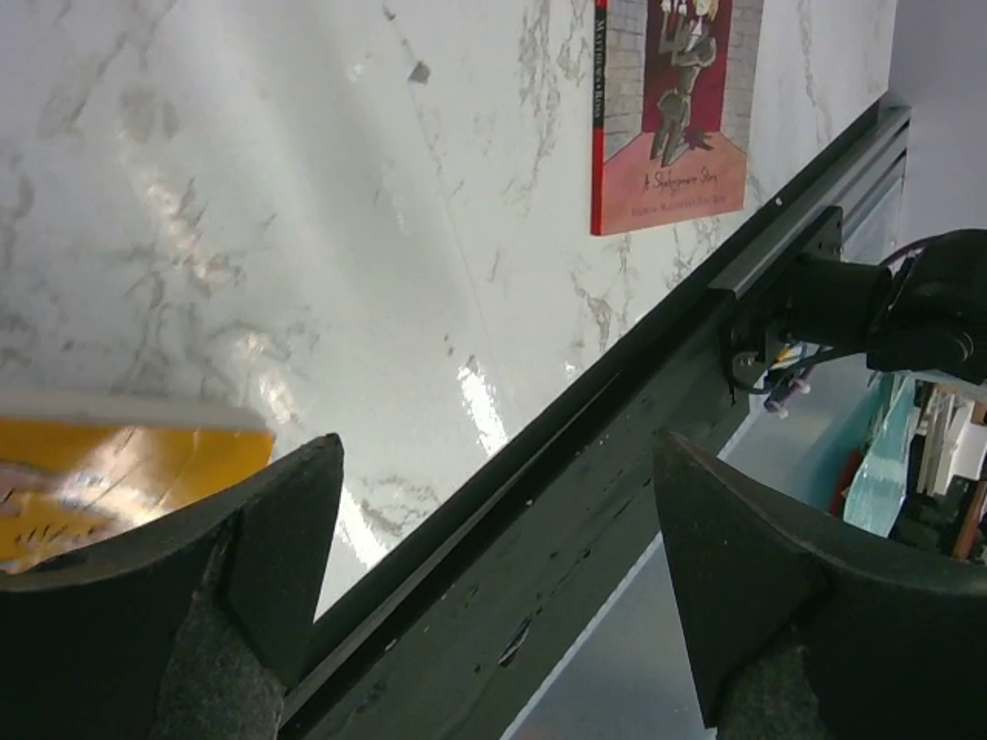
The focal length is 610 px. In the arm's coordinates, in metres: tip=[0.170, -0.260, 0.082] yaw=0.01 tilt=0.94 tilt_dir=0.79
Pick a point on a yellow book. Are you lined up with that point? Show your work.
Yellow book: at (94, 466)
Spot straight below the gripper: (336, 384)
Gap right in the picture ≈ -0.075 m
Gap up in the picture ≈ 0.003 m
Picture right, in the arm's axes = (cos(yaw), sin(yaw)) = (cos(0.01), sin(0.01)) = (1.000, 0.010)
Picture up, in the arm's axes = (-sin(yaw), cos(yaw)) = (-0.010, 1.000)
Move = gap right × picture right + gap up × picture up = -0.075 × (1.000, 0.010) + 0.003 × (-0.010, 1.000) = (-0.075, 0.002) m
New position = tip + move = (0.170, -0.260) + (-0.075, 0.002) = (0.095, -0.258) m
Length of the move = √((-0.075)² + 0.002²) = 0.075 m
Lined up (within 0.02 m)? 0.075 ≥ 0.02, so no
